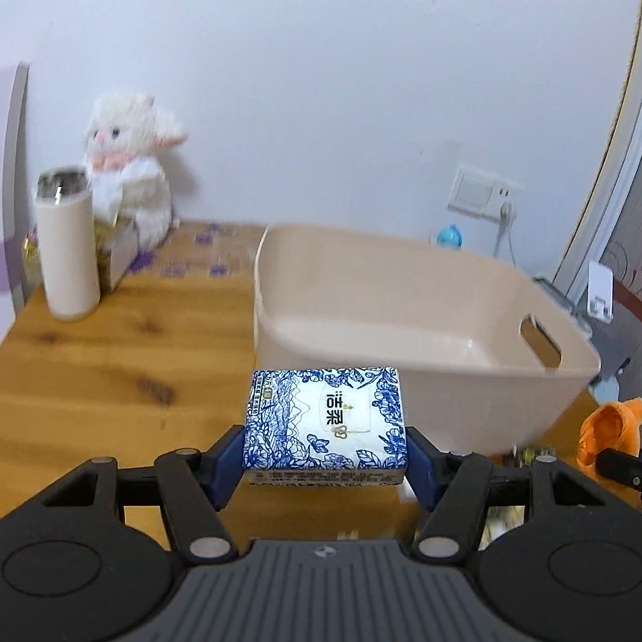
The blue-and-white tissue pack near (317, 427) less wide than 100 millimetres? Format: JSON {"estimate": true}
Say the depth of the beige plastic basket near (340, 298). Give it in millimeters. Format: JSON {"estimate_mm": 422}
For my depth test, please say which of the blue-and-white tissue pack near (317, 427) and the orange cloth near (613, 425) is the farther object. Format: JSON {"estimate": "orange cloth"}
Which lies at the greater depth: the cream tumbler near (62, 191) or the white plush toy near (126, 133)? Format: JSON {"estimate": "white plush toy"}
